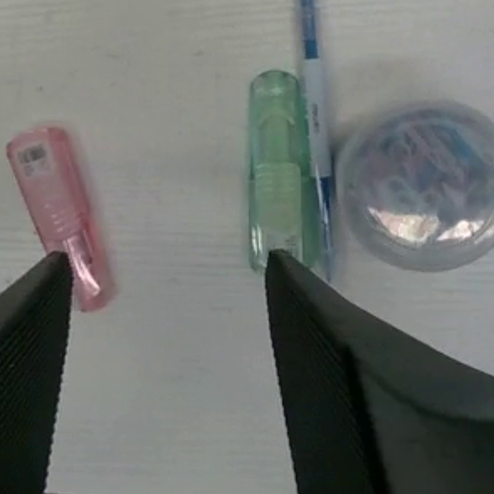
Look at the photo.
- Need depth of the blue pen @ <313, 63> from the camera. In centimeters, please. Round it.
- The estimated depth of the blue pen @ <313, 63> from the camera is 27 cm.
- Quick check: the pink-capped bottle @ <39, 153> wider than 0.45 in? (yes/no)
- Yes
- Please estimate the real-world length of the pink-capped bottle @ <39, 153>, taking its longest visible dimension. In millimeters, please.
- The estimated length of the pink-capped bottle @ <39, 153> is 85 mm.
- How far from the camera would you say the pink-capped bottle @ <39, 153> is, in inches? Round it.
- The pink-capped bottle @ <39, 153> is at a depth of 11 in.
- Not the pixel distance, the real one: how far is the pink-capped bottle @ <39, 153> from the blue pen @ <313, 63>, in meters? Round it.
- Measured in 3D, the distance from the pink-capped bottle @ <39, 153> to the blue pen @ <313, 63> is 0.12 m.
